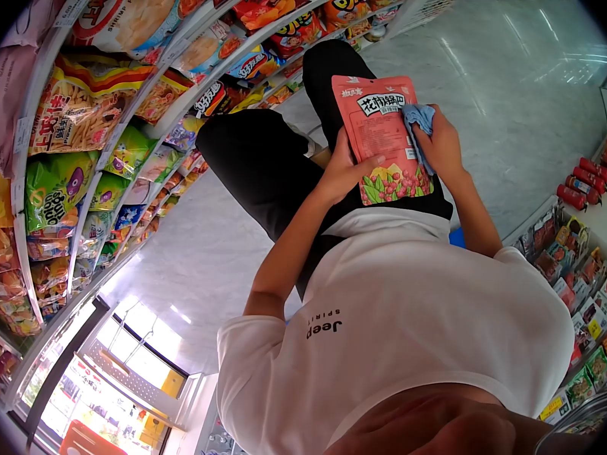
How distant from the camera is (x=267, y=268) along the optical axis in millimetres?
430

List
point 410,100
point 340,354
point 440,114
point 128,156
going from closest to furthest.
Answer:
point 340,354
point 440,114
point 410,100
point 128,156

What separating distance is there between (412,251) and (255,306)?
0.953 ft

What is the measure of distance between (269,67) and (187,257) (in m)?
1.374

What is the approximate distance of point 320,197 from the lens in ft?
1.301

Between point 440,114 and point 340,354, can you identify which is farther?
point 440,114

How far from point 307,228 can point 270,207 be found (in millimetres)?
120

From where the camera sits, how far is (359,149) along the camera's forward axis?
390mm

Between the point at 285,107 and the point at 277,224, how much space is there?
79.6 centimetres

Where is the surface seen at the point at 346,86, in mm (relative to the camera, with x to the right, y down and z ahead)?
(79, -263, 372)

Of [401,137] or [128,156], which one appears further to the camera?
[128,156]

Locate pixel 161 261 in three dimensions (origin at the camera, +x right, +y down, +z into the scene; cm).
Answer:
(-111.7, 26.7, 157.8)

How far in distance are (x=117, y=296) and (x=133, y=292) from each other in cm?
24.3

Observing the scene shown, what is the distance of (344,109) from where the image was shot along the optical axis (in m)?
0.380

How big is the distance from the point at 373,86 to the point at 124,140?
573 millimetres

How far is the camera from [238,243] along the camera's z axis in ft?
4.588

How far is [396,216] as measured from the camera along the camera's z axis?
41.2cm

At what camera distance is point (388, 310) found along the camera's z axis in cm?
24.5

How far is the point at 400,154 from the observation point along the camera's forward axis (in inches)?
14.63

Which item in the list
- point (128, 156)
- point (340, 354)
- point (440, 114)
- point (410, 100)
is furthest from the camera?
point (128, 156)

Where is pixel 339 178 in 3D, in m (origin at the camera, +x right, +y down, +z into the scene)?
(0.061, -0.084, 0.389)

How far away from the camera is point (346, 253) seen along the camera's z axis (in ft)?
1.220
